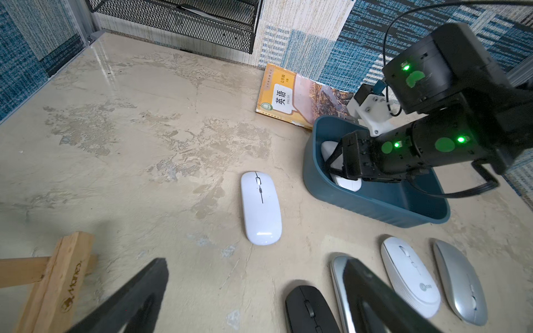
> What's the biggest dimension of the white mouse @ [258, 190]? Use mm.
I'd guess 105mm.
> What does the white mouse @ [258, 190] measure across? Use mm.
Close to 54mm.
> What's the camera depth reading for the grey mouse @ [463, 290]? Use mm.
290mm.
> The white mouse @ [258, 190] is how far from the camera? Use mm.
Around 284mm.
